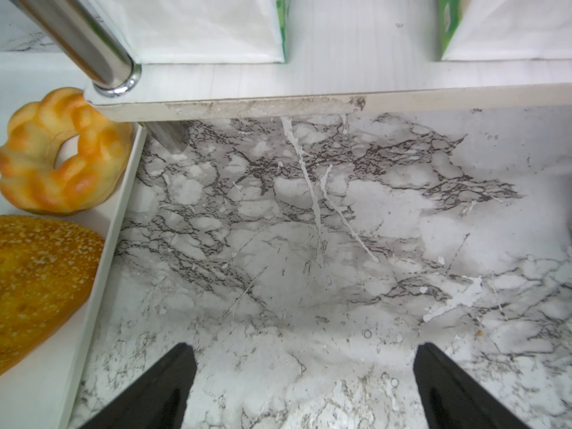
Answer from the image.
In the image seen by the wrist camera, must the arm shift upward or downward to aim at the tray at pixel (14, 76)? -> up
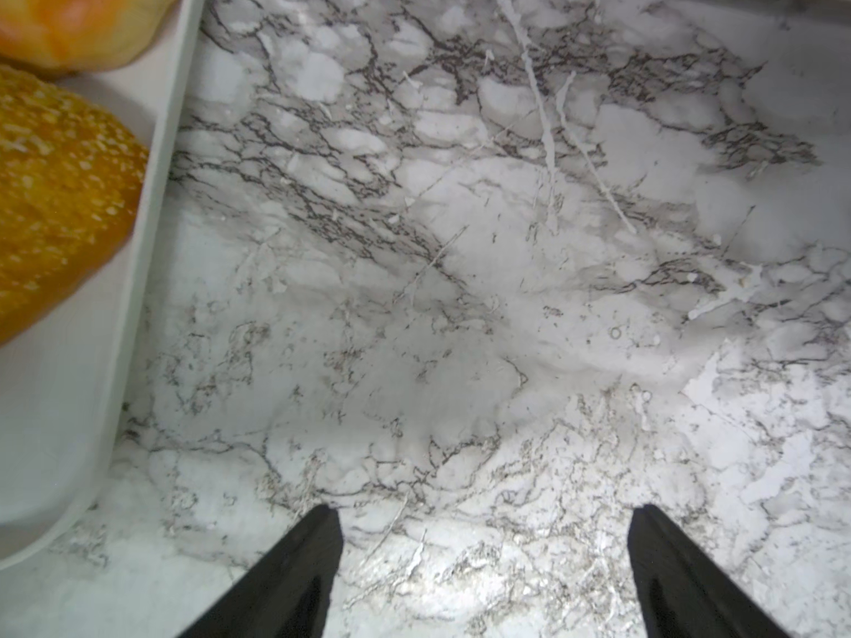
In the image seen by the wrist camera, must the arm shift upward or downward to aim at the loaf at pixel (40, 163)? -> up
